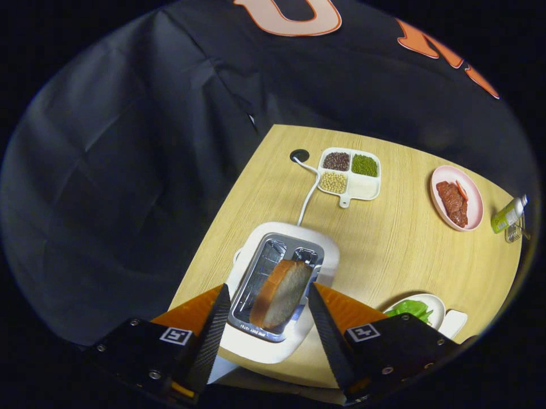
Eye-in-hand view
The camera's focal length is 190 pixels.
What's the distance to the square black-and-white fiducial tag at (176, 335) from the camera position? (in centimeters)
5.6
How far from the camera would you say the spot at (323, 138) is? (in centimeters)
53.1
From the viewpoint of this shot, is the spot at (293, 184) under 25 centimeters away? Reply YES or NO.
NO
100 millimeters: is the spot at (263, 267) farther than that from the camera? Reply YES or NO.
YES
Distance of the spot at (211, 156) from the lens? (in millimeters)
772
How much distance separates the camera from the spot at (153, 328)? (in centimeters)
5.7
